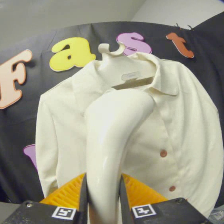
(1) depth from camera for pixel (69,192)
Answer in centimetres. Roughly is fine.
Solution: 9
(2) I'd like to know which is nearer the camera: the cream shirt at (189,132) or pixel (103,162).
Solution: pixel (103,162)
(3) At what distance from the camera does pixel (63,167) appear, in centimetres? Roughly is fine.
Solution: 20
(4) Which is farther out, pixel (75,159) or pixel (20,133)?
Solution: pixel (20,133)
(5) Give me the range from the camera to pixel (48,170). Answer in centimetres. Roughly is fine.
Solution: 19
(6) Camera-to-pixel (73,107) range, in centimetres? Roughly is fine.
Solution: 22
